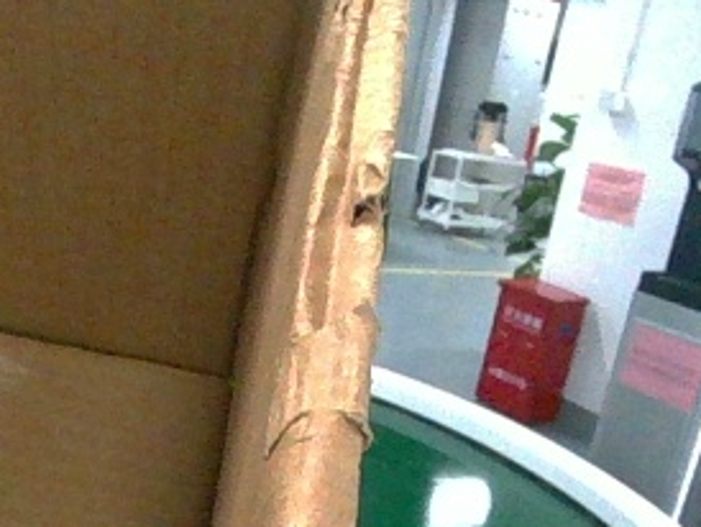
how far away is the surface at (344, 149) from the surface at (108, 361)
Report lengths in millimetres. Return JSON.
Answer:
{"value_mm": 214}
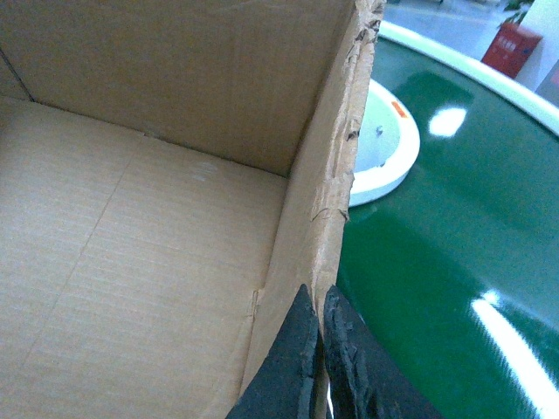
how far away is the surface at (75, 327) from the surface at (86, 78)
Report lengths in millimetres. Return JSON.
Answer:
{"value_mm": 186}
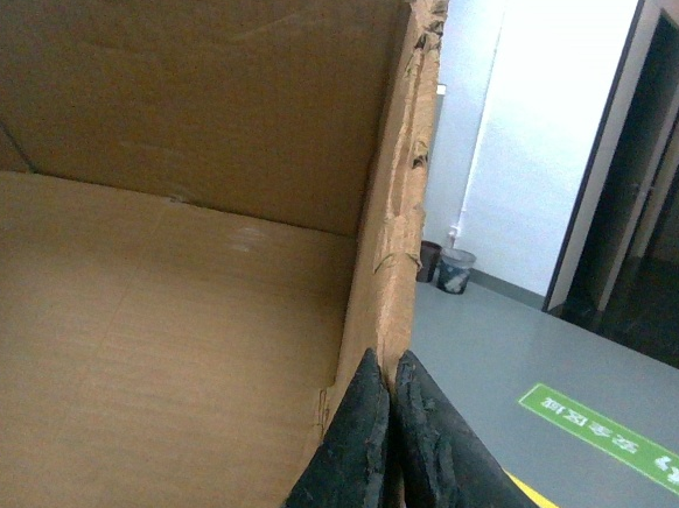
how far away is the surface at (179, 434) from the surface at (201, 268)
Report lengths in millimetres. Return JSON.
Answer:
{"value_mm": 112}
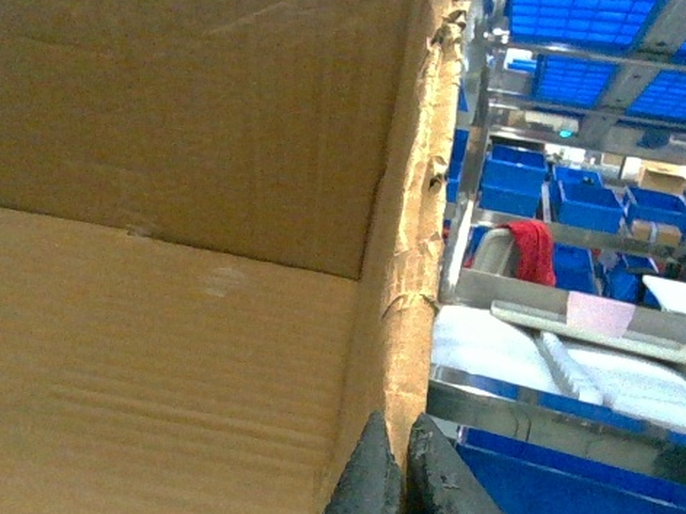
how far away is the surface at (326, 248) from the surface at (163, 329)
Report lengths in millimetres. Return JSON.
Answer:
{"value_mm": 101}
